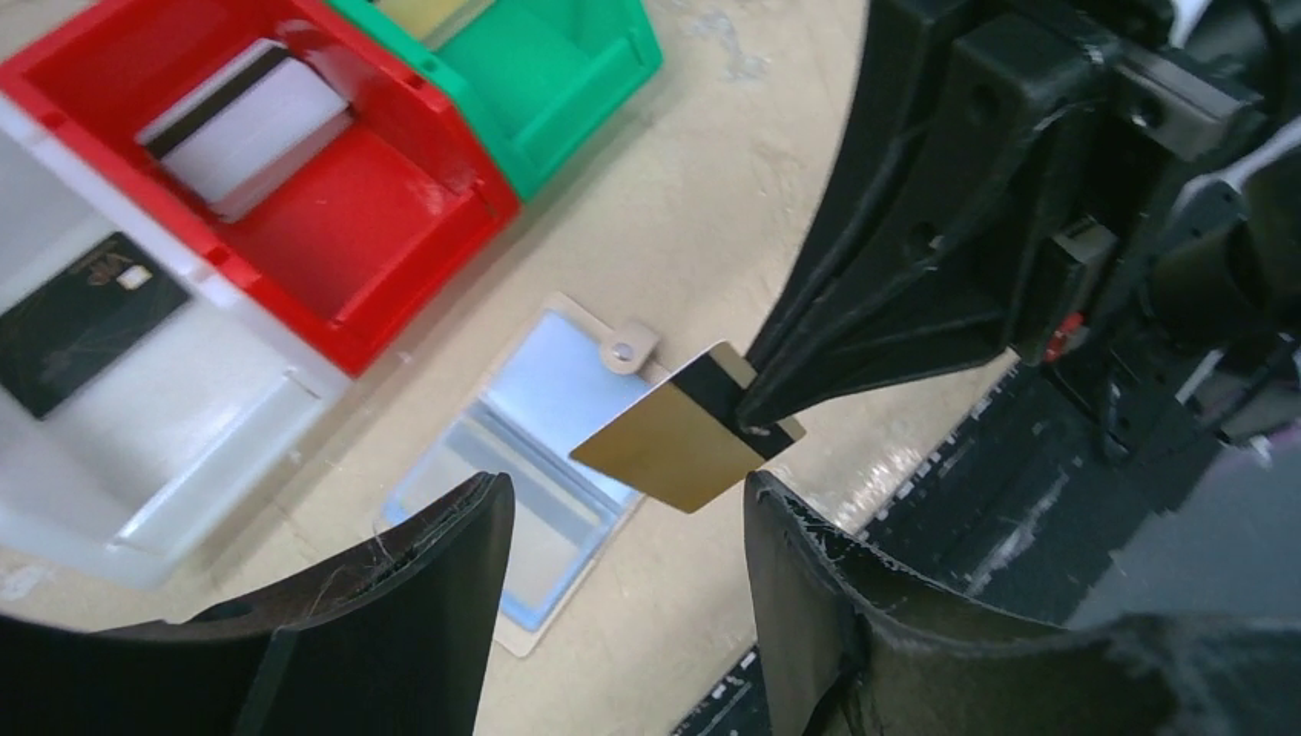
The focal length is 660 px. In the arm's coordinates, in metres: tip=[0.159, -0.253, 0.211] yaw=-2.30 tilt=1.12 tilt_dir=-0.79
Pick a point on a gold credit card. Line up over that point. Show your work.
Gold credit card: at (675, 443)
Going straight down, the gripper lands at: (596, 529)
Error right in the picture: about 0.018 m
Error up in the picture: about 0.017 m
Picture right, in the arm's axes = (cos(yaw), sin(yaw)) = (cos(-2.30), sin(-2.30)) = (-0.666, -0.746)
Picture up, in the arm's axes = (-sin(yaw), cos(yaw)) = (0.746, -0.666)
Move = error right * picture right + error up * picture up = 0.018 * (-0.666, -0.746) + 0.017 * (0.746, -0.666) = (0.001, -0.025) m
Goal = tip + move = (0.159, -0.253) + (0.001, -0.025) = (0.160, -0.278) m
Distance to move = sqrt(0.001^2 + (-0.025)^2) = 0.025 m
Lined up already (within 0.02 m)? 0.025 >= 0.02, so no
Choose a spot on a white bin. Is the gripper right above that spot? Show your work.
White bin: at (186, 414)
Going straight down, the gripper lands at: (596, 529)
Error right in the picture: about -0.202 m
Error up in the picture: about 0.052 m
Picture right, in the arm's axes = (cos(yaw), sin(yaw)) = (cos(-2.30), sin(-2.30)) = (-0.666, -0.746)
Picture up, in the arm's axes = (-sin(yaw), cos(yaw)) = (0.746, -0.666)
Move = error right * picture right + error up * picture up = -0.202 * (-0.666, -0.746) + 0.052 * (0.746, -0.666) = (0.173, 0.116) m
Goal = tip + move = (0.159, -0.253) + (0.173, 0.116) = (0.332, -0.137) m
Distance to move = sqrt(0.173^2 + 0.116^2) = 0.208 m
Lined up (within 0.02 m)? 0.208 >= 0.02, so no
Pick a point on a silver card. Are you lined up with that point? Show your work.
Silver card: at (253, 121)
Going straight down, the gripper lands at: (596, 529)
Error right in the picture: about -0.183 m
Error up in the picture: about 0.202 m
Picture right, in the arm's axes = (cos(yaw), sin(yaw)) = (cos(-2.30), sin(-2.30)) = (-0.666, -0.746)
Picture up, in the arm's axes = (-sin(yaw), cos(yaw)) = (0.746, -0.666)
Move = error right * picture right + error up * picture up = -0.183 * (-0.666, -0.746) + 0.202 * (0.746, -0.666) = (0.273, 0.002) m
Goal = tip + move = (0.159, -0.253) + (0.273, 0.002) = (0.432, -0.251) m
Distance to move = sqrt(0.273^2 + 0.002^2) = 0.273 m
Lined up (within 0.02 m)? 0.273 >= 0.02, so no
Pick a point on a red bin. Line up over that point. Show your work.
Red bin: at (359, 230)
Going straight down, the gripper lands at: (596, 529)
Error right in the picture: about -0.131 m
Error up in the picture: about 0.154 m
Picture right, in the arm's axes = (cos(yaw), sin(yaw)) = (cos(-2.30), sin(-2.30)) = (-0.666, -0.746)
Picture up, in the arm's axes = (-sin(yaw), cos(yaw)) = (0.746, -0.666)
Move = error right * picture right + error up * picture up = -0.131 * (-0.666, -0.746) + 0.154 * (0.746, -0.666) = (0.202, -0.005) m
Goal = tip + move = (0.159, -0.253) + (0.202, -0.005) = (0.361, -0.258) m
Distance to move = sqrt(0.202^2 + (-0.005)^2) = 0.202 m
Lined up already (within 0.02 m)? 0.202 >= 0.02, so no
